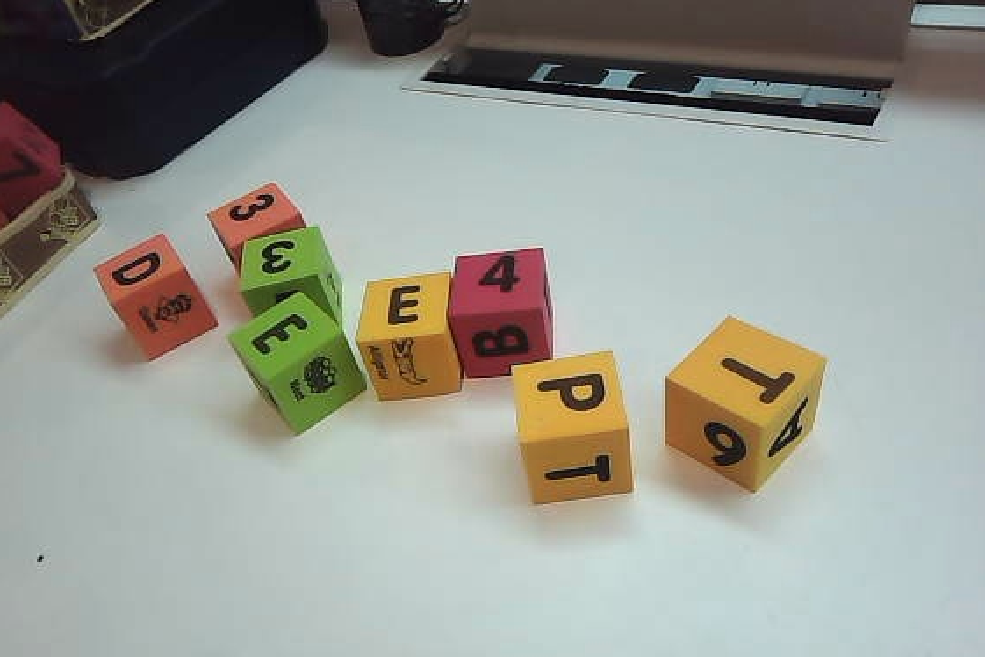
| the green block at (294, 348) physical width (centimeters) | 5.4 |
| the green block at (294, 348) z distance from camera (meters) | 0.439 |
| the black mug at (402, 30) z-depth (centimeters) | 74.4 |
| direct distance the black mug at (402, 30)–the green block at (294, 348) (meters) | 0.444 |
